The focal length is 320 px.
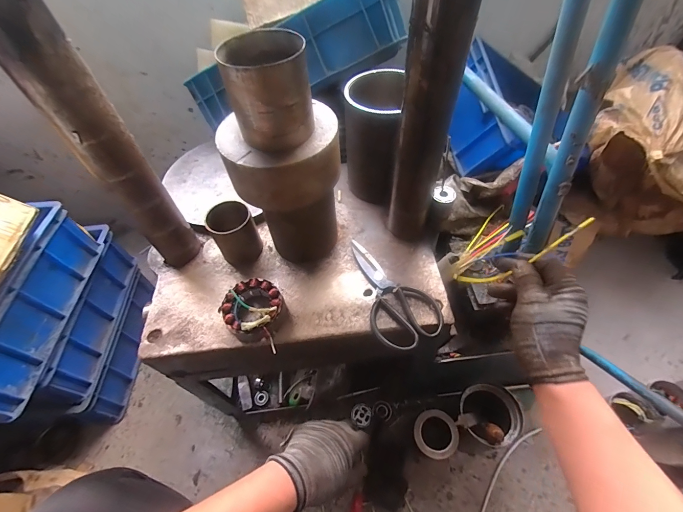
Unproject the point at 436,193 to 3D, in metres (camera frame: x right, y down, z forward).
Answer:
(0.154, -0.101, 0.524)

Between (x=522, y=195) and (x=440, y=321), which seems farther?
(x=522, y=195)

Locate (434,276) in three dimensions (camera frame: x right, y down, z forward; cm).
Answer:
(15.0, 3.2, 51.8)

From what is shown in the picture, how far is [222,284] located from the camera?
0.522 meters

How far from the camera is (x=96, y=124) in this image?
1.176 ft

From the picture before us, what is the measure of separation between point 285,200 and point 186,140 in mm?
875

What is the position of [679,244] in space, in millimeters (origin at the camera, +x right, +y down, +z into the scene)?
(1061, -36, 1014)

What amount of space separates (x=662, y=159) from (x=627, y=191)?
25.0 centimetres

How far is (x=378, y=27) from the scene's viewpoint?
22.69 inches

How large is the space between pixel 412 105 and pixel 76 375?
0.853m

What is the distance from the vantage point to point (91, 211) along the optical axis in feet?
3.806

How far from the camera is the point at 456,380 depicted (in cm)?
81.8

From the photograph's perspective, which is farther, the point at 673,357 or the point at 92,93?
the point at 673,357

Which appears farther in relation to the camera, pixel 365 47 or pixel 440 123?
pixel 365 47

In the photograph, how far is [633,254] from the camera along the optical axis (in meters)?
1.052

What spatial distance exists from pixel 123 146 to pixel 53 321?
49.3 centimetres

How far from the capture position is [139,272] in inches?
37.03

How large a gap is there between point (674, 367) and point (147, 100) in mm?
1611

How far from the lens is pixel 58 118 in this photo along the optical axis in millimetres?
340

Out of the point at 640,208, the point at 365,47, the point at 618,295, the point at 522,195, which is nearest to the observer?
the point at 522,195

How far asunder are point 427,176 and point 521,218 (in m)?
0.207

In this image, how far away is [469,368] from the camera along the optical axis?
2.662 ft

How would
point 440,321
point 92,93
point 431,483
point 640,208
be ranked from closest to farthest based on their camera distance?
point 92,93 < point 440,321 < point 431,483 < point 640,208
